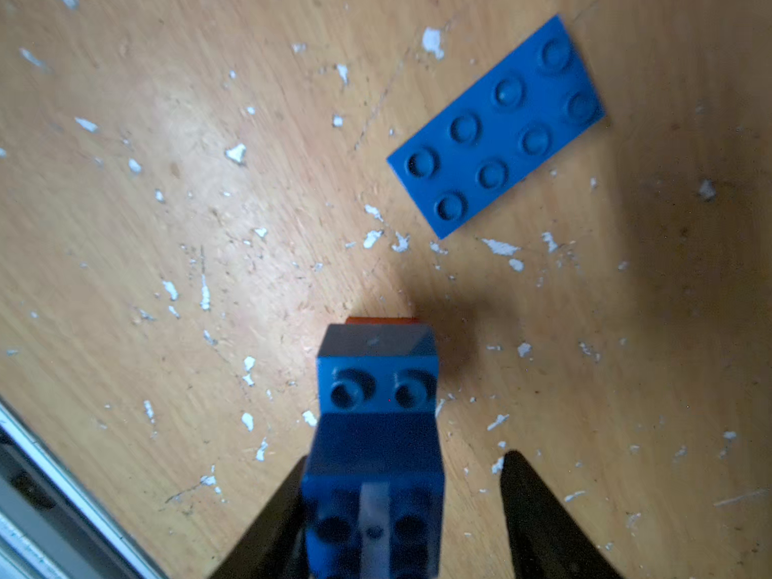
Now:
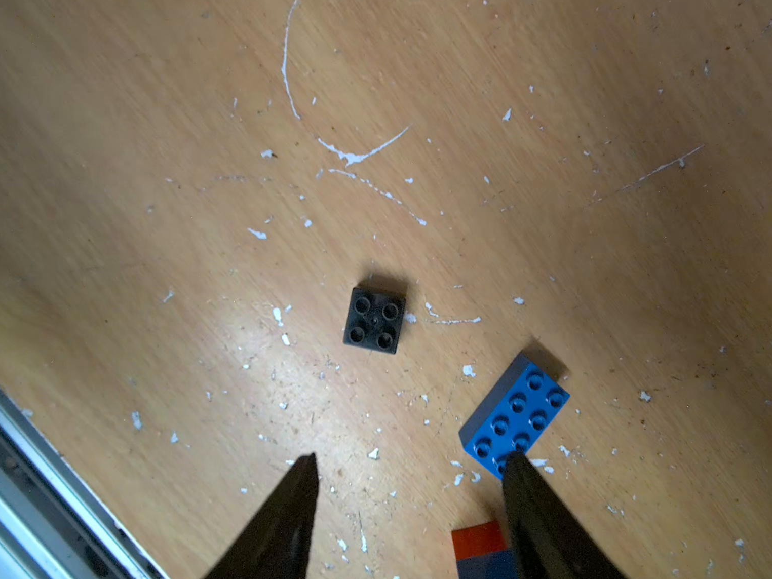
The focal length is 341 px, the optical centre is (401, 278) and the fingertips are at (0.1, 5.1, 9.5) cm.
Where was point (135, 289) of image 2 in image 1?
out of view
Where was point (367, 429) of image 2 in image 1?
[232, 108]
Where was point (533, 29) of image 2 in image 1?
out of view
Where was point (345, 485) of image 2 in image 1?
[181, 195]
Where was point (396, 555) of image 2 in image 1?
[254, 328]
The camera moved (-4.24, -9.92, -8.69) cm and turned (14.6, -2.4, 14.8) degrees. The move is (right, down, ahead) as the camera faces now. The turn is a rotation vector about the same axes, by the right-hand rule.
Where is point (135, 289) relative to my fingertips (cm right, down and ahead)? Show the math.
In image 1: out of view, so can't triangulate
Estimated depth ≈ 20.9 cm
Right of the camera = (x − centre x) × depth ÷ focal length = (135 − 401) × 20.9 ÷ 341 = -16.3 cm
Down from the camera = (y − centre y) × depth ÷ focal length = (289 − 278) × 20.9 ÷ 341 = 0.7 cm
From the fingertips = (right, down, depth) − fingertips = (-16.3, 0.7, 20.9) − (0.1, 5.1, 9.5) = (-16.4, -4.4, 11.4) cm
Is that point where the fingertips would close? no
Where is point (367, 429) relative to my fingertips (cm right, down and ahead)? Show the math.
In image 1: (232, 108)
Lens distortion: small, but non-square pixels can throw off triangulation
Estimated depth ≈ 21.8 cm
Right of the camera ≈ -2.2 cm
Down from the camera ≈ 9.0 cm
From the fingertips = (right, down, depth) − fingertips = (-2.2, 9.0, 21.8) − (0.1, 5.1, 9.5) = (-2.3, 3.9, 12.3) cm
Is that point where the fingertips would close? no
